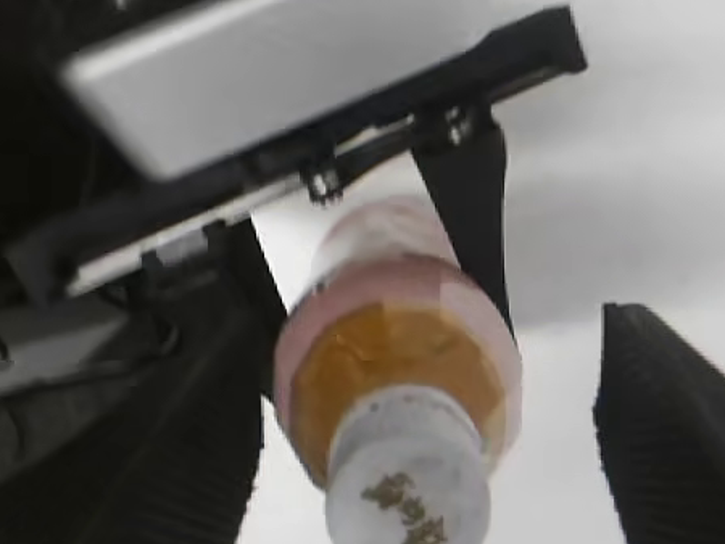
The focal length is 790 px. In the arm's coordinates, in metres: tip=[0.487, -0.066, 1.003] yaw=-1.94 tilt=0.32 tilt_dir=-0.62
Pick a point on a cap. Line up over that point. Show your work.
Cap: pixel (406, 512)
Spot straight below the gripper: (405, 269)
Error right in the image: about -0.004 m
Error up in the image: about -0.032 m
Image right, in the arm's axes = (cos(yaw), sin(yaw)) = (cos(-1.94), sin(-1.94)) = (-0.361, -0.933)
Image up, in the arm's axes = (-sin(yaw), cos(yaw)) = (0.933, -0.361)
Move = error right * image right + error up * image up = -0.004 * (-0.361, -0.933) + (-0.032) * (0.933, -0.361) = (-0.028, 0.015) m
New position = tip + move = (0.487, -0.066) + (-0.028, 0.015) = (0.459, -0.051) m
Length of the move = sqrt((-0.028)^2 + 0.015^2) = 0.032 m
Lined up before moving (within 0.02 m)? 0.032 >= 0.02, so no
